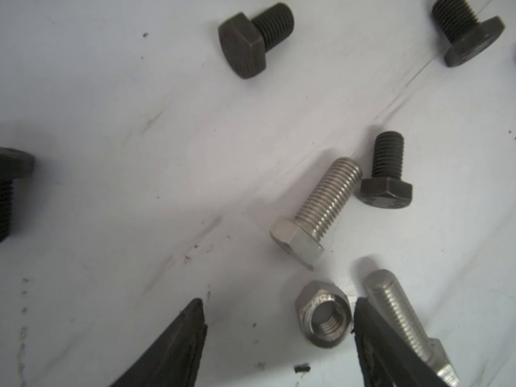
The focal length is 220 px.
Depth of the silver nut at pixel (322,305) from the viewer? In centimetres, please.
It's roughly 10 centimetres from the lens.
In this wrist-cam shot, is the silver nut at pixel (322,305) on the left or the right side of the fingers?
Looks like right.
What horizontal-and-vertical displacement aligns the gripper with the long silver screw at pixel (297,234)? In centimetres, please.
Move 1 centimetre to the right and 3 centimetres up to align with the long silver screw at pixel (297,234).
